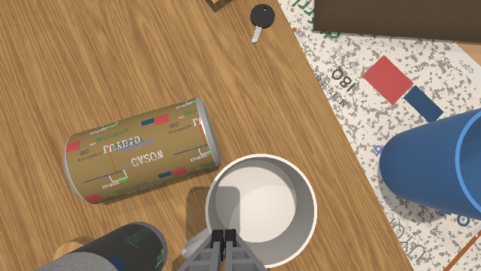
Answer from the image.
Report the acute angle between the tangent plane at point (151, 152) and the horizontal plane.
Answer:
about 13°
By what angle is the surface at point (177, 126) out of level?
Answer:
about 13°
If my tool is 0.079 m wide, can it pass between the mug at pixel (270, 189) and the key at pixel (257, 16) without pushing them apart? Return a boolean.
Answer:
true
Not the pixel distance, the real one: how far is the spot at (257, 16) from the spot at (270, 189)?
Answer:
about 0.181 m
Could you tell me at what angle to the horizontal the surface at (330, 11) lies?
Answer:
about 90°
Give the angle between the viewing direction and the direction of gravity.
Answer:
about 6°
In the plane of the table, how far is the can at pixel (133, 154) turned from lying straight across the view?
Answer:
about 17°
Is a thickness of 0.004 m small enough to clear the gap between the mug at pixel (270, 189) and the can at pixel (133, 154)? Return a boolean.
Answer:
true
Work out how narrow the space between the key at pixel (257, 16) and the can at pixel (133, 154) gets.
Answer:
about 0.088 m
